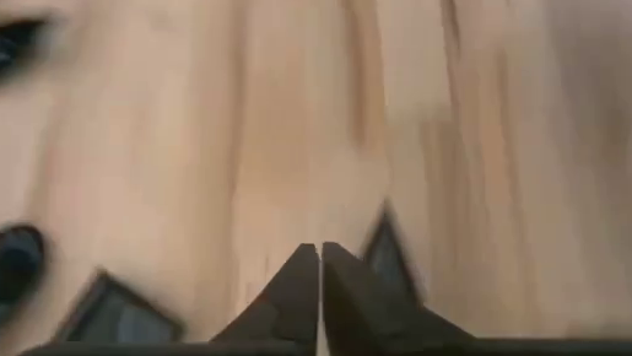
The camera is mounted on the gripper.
Find the distance between the spot at (205,61) and the camera. (Unit: inches) Answer: 11.1
Find the distance between the spot at (404,269) and the camera. (Unit: inches) Answer: 8.9
Find the distance between the spot at (91,143) and the camera. (Unit: inches) Answer: 10.2
Find the distance between the spot at (324,19) and the camera. (Unit: inches) Answer: 11.5
Find the distance between the spot at (95,108) and the camera. (Unit: inches) Answer: 10.6
Find the distance between the spot at (495,10) and the camera. (Unit: inches) Answer: 11.5
